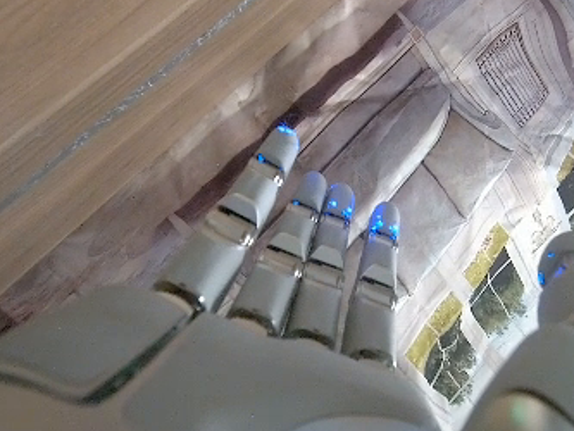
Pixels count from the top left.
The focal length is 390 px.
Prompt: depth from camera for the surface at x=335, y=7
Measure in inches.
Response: Depth: 29.7 in.

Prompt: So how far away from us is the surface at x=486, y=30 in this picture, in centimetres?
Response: Roughly 84.2 cm.

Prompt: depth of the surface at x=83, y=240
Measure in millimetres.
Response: 649 mm, roughly.

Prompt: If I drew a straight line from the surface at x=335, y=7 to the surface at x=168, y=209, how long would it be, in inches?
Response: It's about 18.2 in.

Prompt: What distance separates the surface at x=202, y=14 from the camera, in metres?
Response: Looks like 0.390 m.

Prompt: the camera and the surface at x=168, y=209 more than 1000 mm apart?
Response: no

